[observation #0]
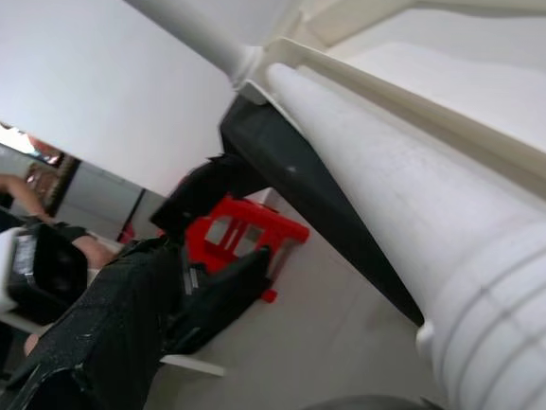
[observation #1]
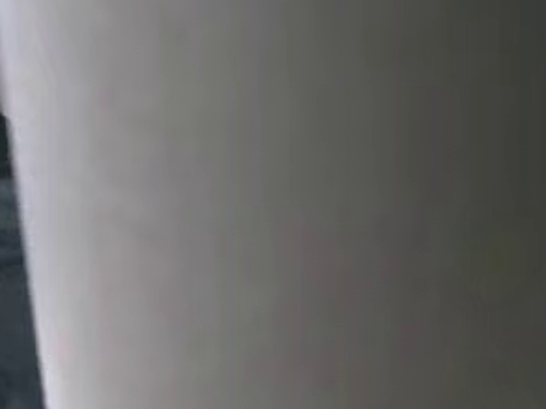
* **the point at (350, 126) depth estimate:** 1.7 inches
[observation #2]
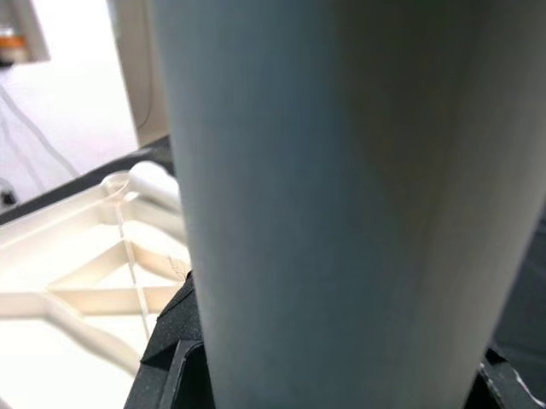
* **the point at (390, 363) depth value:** 2.3 inches
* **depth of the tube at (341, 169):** 1.9 inches
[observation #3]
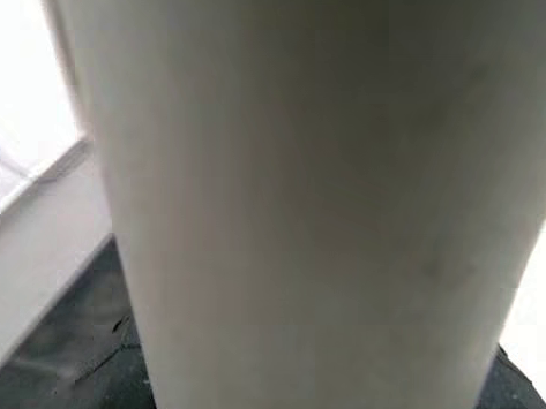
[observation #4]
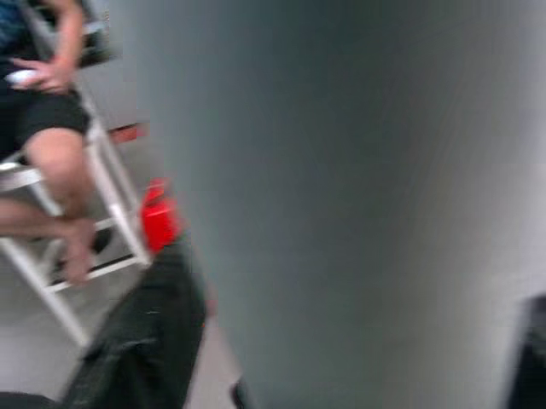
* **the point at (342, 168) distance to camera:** 2.8 inches
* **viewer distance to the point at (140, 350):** 2.5 inches
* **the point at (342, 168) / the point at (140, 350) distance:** 2.0 inches
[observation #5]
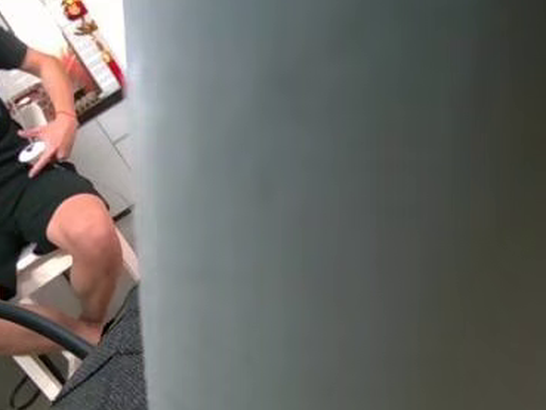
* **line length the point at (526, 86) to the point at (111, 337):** 2.5 inches
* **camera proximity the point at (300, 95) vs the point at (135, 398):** the point at (300, 95)
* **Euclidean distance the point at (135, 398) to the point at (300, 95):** 1.7 inches
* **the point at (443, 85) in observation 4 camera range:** 2.5 inches
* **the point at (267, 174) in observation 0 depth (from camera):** 14.7 inches
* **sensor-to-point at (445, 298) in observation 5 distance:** 1.9 inches
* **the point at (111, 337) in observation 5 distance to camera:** 3.3 inches
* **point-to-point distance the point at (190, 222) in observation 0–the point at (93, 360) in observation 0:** 7.3 inches
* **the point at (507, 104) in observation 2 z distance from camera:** 1.8 inches
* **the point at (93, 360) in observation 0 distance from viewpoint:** 2.5 inches
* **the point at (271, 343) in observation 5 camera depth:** 2.0 inches
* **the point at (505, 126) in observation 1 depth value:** 1.7 inches
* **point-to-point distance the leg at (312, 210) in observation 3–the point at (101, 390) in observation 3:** 1.6 inches
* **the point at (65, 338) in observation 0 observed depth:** 2.6 inches
